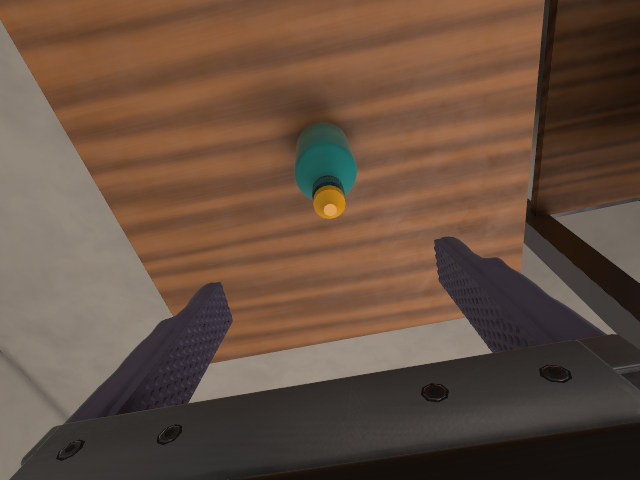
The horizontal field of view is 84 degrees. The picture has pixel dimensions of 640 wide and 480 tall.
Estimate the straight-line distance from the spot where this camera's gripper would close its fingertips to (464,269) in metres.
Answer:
0.071

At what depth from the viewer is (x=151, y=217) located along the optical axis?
21.21 inches

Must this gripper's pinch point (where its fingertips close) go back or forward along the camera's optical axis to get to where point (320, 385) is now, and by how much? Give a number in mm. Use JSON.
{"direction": "back", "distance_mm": 113}

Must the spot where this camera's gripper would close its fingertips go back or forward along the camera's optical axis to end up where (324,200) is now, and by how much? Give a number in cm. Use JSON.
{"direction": "forward", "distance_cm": 13.7}

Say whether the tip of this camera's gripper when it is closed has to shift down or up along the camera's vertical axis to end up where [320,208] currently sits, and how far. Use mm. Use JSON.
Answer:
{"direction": "up", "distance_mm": 51}

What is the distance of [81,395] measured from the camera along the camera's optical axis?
1.870 m

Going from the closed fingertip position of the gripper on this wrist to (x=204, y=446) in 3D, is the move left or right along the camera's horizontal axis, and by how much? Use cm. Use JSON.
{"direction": "left", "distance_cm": 2.5}

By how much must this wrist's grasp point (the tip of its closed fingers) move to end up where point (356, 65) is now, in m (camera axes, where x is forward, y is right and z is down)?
(0.257, 0.041, -0.239)

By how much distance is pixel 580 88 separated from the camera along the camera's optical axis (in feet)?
2.636

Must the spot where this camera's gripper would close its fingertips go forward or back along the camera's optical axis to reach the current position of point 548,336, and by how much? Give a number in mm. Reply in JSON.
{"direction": "back", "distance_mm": 96}

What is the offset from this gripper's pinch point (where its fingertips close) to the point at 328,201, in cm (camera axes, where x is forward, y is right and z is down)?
(13.5, 0.3, -5.7)

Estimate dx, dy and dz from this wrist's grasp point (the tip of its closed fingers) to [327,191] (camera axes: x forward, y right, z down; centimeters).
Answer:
(13.9, 0.2, -6.6)

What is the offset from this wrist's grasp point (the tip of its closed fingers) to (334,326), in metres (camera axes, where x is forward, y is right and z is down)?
(0.481, 0.022, 0.141)

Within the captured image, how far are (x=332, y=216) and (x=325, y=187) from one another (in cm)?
2.8

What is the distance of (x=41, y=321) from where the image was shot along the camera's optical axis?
5.257 ft

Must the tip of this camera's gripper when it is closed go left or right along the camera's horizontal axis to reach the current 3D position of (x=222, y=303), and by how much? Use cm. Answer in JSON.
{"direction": "left", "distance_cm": 5.5}

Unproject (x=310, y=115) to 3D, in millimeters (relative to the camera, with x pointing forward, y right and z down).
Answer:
(470, -13, -165)

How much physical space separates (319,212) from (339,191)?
1.06 inches

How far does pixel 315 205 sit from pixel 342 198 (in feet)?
0.085

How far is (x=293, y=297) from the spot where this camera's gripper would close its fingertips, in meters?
0.452
